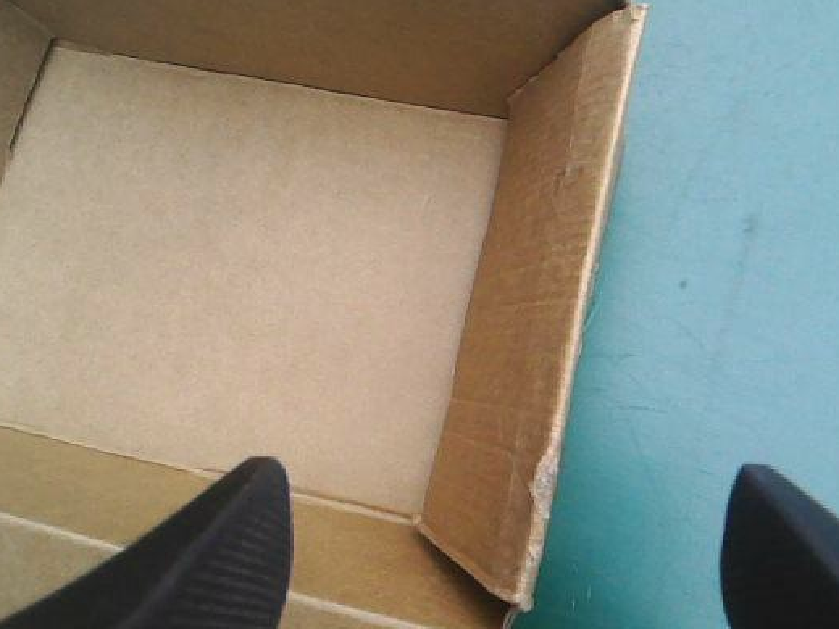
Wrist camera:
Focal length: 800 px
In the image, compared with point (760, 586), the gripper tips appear higher.
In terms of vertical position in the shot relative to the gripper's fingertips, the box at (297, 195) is further up.
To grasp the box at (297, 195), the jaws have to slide left.
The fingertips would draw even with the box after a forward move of 9.6 inches.
